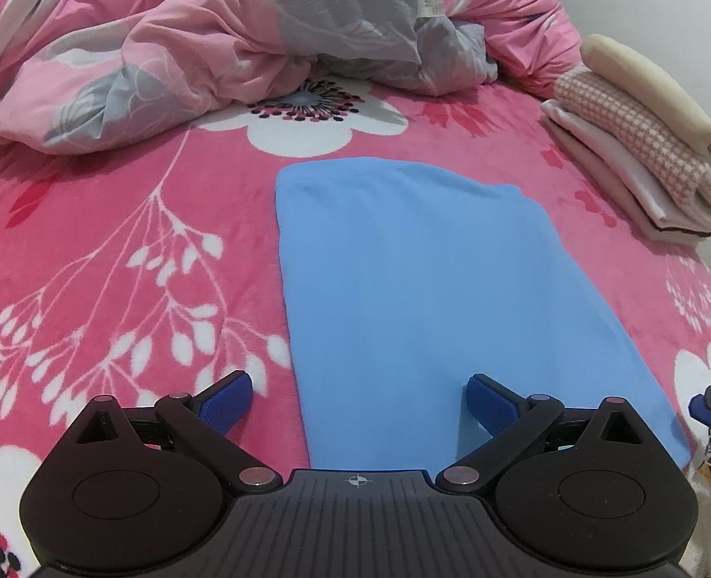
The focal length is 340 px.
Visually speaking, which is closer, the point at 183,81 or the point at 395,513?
the point at 395,513

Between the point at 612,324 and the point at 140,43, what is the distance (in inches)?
17.02

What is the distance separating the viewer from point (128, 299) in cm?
16.2

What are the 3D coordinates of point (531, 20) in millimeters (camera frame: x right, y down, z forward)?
(339, -524, 449)

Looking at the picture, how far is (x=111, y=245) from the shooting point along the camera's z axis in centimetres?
18.3

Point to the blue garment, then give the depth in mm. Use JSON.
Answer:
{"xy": [395, 287], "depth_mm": 179}

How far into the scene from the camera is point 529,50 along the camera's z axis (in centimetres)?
48.1

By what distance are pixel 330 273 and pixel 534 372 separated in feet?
0.39

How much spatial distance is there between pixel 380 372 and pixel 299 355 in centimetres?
3.7

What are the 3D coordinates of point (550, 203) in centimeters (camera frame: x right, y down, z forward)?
(19.8, -8.8, 30.2)

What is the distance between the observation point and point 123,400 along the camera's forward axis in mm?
129

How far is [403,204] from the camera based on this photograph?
21.9 cm

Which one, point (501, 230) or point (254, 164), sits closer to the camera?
point (501, 230)

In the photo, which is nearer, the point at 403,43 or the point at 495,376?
the point at 495,376

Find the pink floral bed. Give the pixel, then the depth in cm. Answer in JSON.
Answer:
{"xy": [128, 232], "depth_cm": 19.2}

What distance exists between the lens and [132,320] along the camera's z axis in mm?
155

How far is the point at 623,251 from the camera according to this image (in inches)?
10.99

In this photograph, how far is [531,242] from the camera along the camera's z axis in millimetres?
220

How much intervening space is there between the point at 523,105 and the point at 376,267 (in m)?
0.52
